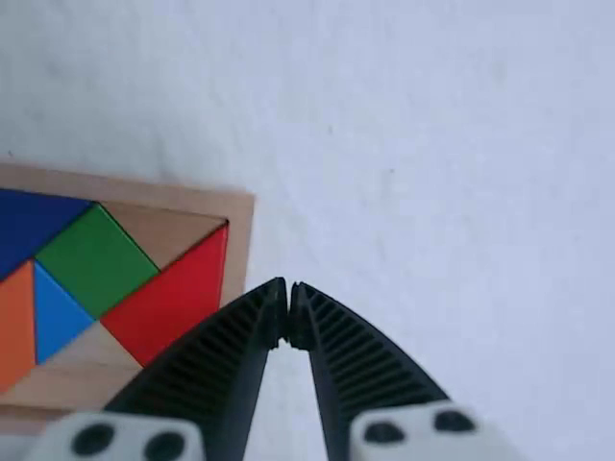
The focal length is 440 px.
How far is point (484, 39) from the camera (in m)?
0.167
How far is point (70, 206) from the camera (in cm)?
17.9
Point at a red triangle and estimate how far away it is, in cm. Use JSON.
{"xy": [178, 298], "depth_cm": 19.1}
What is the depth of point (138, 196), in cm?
17.8
